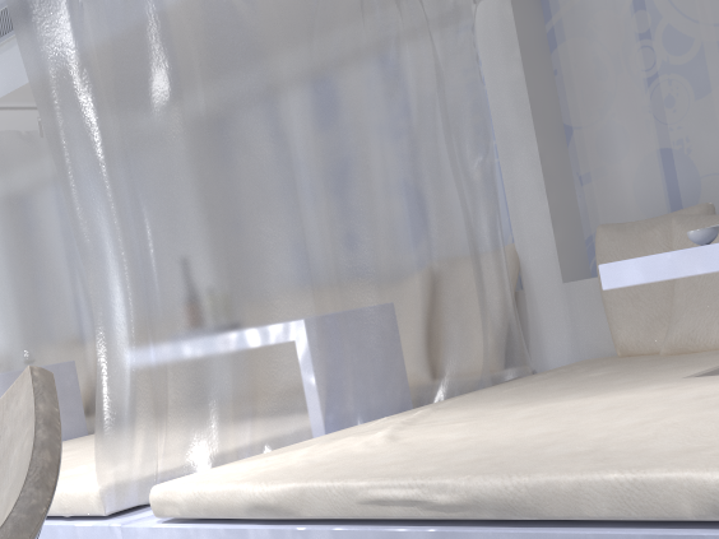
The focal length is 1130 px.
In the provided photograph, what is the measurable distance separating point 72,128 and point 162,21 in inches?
17.2

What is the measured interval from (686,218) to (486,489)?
205 centimetres

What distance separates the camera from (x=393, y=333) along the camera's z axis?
12.5ft

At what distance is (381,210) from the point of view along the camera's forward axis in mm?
3842

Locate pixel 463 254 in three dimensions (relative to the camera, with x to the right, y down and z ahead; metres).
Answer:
(0.38, -0.06, 4.10)

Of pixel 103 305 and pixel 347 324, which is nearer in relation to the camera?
pixel 103 305

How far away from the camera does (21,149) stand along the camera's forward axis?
546 centimetres

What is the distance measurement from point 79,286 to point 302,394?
93.3 inches

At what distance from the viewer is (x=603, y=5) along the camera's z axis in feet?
14.3

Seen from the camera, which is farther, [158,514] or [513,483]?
[158,514]

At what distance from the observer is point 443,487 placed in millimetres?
2185

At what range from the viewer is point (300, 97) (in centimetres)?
374

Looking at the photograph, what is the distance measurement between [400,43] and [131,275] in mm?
1419

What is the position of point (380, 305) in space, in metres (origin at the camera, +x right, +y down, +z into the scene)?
(0.07, 0.12, 3.81)

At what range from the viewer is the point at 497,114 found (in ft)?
14.9

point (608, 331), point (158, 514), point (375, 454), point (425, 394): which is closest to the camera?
point (375, 454)

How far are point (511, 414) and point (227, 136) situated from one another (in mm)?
1240

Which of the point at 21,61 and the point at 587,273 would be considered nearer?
the point at 587,273

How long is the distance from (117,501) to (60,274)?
2583 millimetres

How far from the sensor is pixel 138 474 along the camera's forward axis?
10.2 feet

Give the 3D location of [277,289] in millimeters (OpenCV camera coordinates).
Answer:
(-252, 64, 3521)

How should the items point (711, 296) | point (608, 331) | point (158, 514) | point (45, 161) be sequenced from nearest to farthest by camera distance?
point (158, 514) → point (711, 296) → point (608, 331) → point (45, 161)

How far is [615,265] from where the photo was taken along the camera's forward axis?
2774 mm
